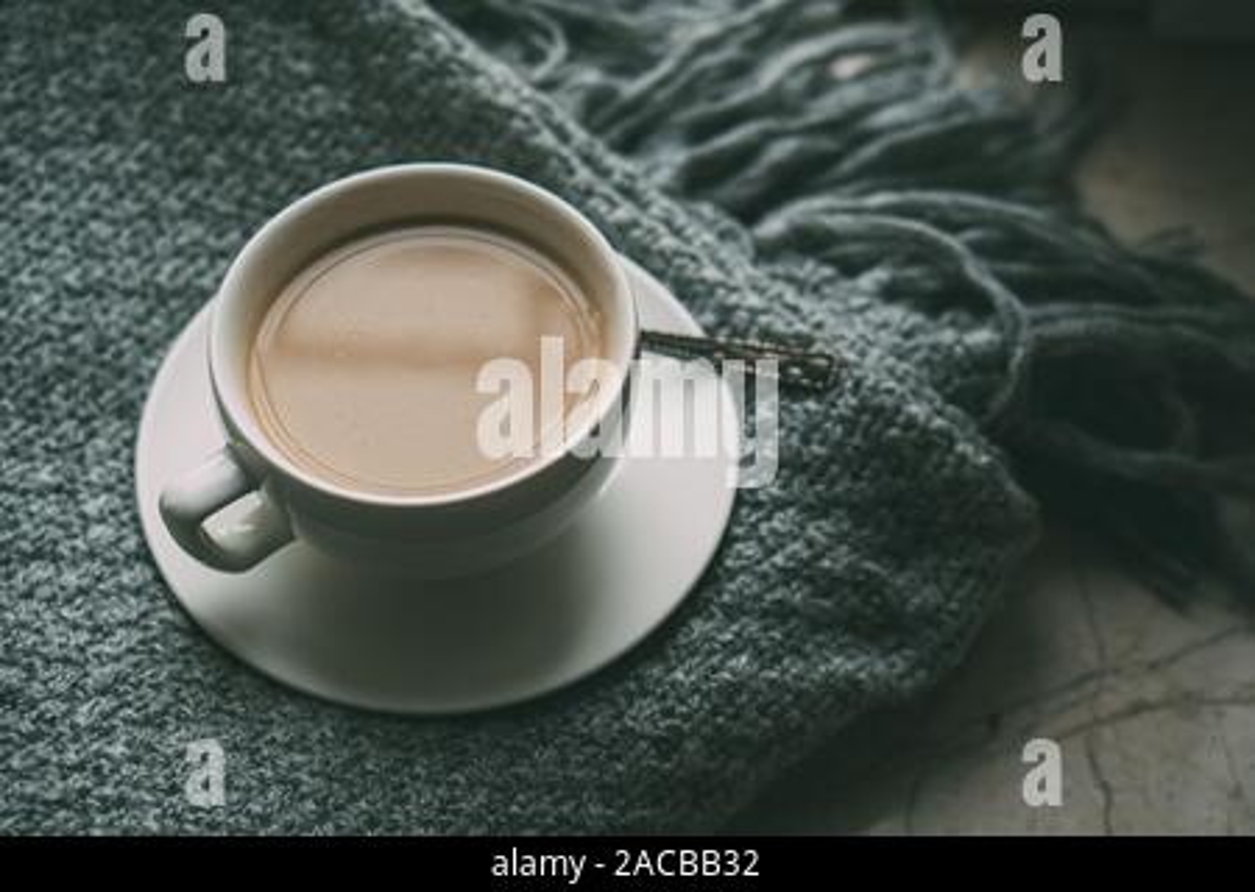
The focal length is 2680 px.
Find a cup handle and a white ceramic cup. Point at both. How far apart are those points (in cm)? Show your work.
Cup handle: at (213, 500), depth ≈ 65.2 cm
White ceramic cup: at (361, 511), depth ≈ 64.5 cm
Gap in the image plane ≈ 3.7 cm
Depth gap = 65.2 − 64.5 = 0.7 cm
Straight-line distance = √(gap in the image plane² + depth gap²) = √(3.7² + 0.7²) = 3.8 cm
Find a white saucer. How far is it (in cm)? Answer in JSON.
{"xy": [450, 614], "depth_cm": 69.1}
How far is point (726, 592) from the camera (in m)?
0.706
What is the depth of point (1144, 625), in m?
0.760
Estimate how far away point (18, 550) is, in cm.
71.4
